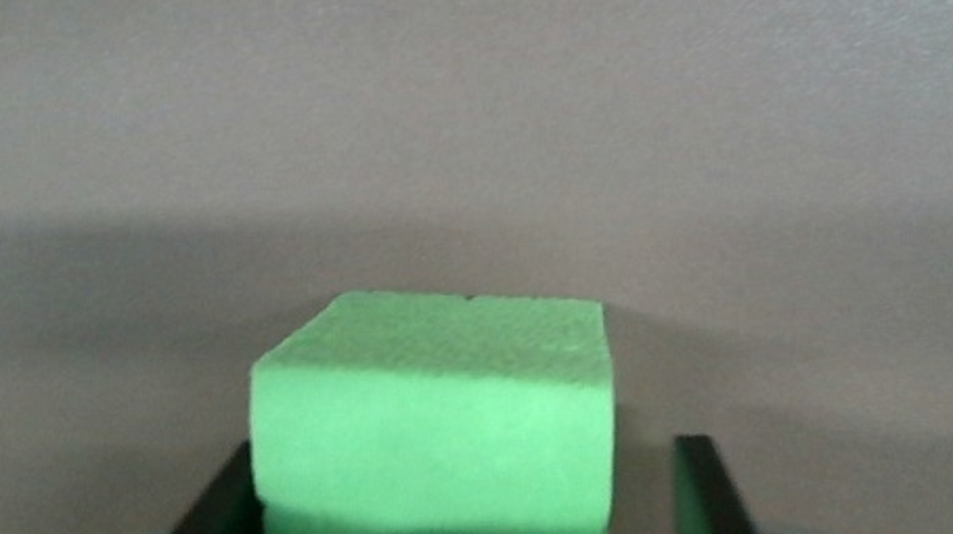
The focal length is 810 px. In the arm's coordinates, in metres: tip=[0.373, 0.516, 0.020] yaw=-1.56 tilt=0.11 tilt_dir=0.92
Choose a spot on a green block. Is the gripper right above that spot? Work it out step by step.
Green block: at (432, 428)
Where the gripper would land: (479, 459)
Error right in the picture ≈ -0.002 m
Error up in the picture ≈ 0.021 m
Picture right, in the arm's axes = (cos(yaw), sin(yaw)) = (cos(-1.56), sin(-1.56)) = (0.011, -1.000)
Picture up, in the arm's axes = (-sin(yaw), cos(yaw)) = (1.000, 0.011)
Move = error right × picture right + error up × picture up = -0.002 × (0.011, -1.000) + 0.021 × (1.000, 0.011) = (0.021, 0.002) m
Goal = tip + move = (0.373, 0.516) + (0.021, 0.002) = (0.394, 0.518) m
Distance to move = √(0.021² + 0.002²) = 0.021 m
Lined up (within 0.02 m)? 0.021 ≥ 0.02, so no
